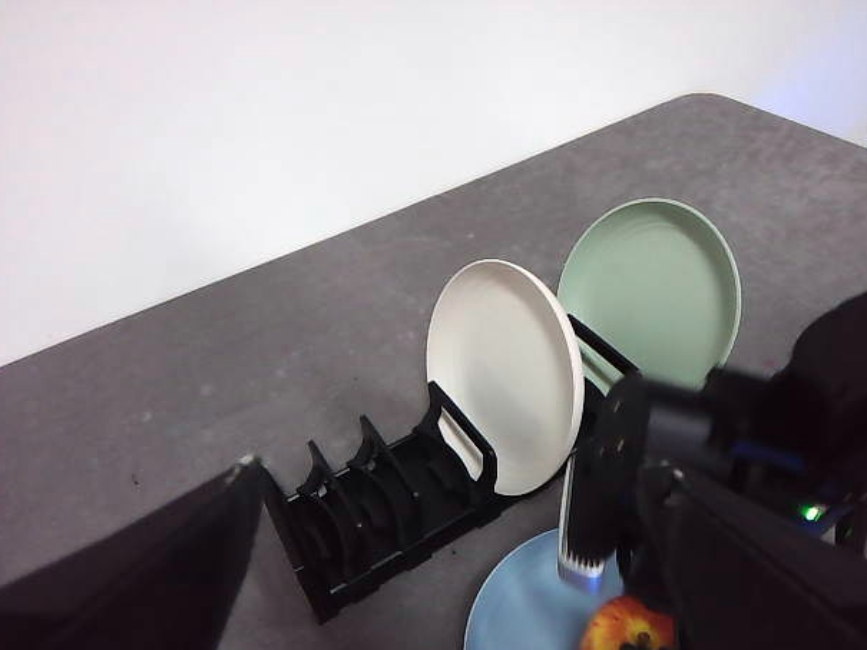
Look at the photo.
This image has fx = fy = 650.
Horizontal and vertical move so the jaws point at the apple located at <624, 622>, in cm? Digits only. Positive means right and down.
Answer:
(+10.9, +23.8)
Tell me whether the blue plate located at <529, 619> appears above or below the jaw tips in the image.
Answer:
below
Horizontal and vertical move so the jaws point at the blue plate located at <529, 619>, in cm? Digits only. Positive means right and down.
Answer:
(+5.8, +29.6)
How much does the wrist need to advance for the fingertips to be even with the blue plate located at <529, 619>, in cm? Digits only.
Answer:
27.5
